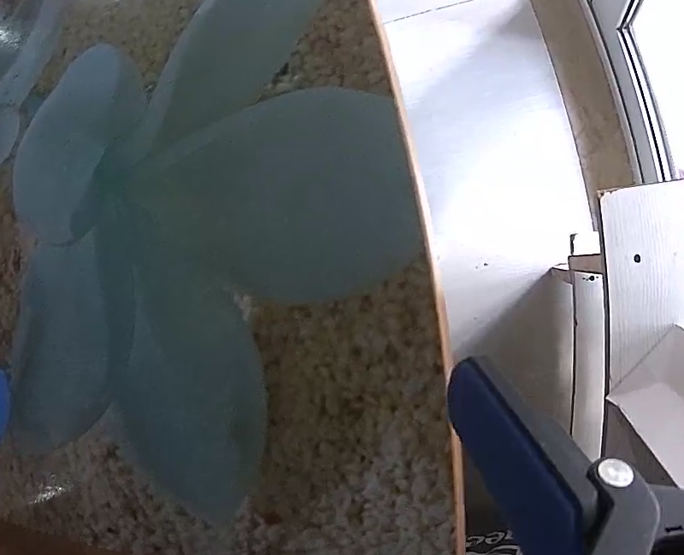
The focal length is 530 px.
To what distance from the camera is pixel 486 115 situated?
33.64 inches

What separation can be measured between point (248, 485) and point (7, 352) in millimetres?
138

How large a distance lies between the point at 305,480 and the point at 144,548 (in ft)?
0.291

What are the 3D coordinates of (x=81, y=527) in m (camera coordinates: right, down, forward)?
(-0.115, 0.124, 0.208)

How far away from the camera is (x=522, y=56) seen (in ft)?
2.722

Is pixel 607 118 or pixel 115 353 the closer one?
pixel 115 353

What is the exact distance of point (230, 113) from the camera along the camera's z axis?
17.9 cm

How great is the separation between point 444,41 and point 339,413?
0.850 meters

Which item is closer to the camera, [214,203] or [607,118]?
[214,203]

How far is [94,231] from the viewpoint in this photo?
0.650 feet

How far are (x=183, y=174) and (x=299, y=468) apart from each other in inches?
4.53

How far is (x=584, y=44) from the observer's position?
0.798 metres

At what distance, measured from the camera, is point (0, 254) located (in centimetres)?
21.7

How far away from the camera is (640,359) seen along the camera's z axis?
350 millimetres

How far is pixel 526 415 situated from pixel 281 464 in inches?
4.29

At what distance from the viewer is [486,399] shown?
0.102 metres

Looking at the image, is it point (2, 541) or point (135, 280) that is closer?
point (135, 280)

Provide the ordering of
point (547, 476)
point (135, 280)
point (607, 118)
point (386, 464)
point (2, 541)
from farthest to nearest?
point (607, 118) > point (2, 541) > point (135, 280) > point (386, 464) > point (547, 476)

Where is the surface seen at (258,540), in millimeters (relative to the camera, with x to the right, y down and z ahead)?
(-27, 101, 182)

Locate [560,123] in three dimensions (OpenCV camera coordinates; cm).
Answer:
(38.6, -24.7, 82.4)

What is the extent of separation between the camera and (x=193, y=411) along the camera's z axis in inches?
7.38

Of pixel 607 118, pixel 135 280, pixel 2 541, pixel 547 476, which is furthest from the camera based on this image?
pixel 607 118

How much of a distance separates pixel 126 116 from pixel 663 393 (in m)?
0.351
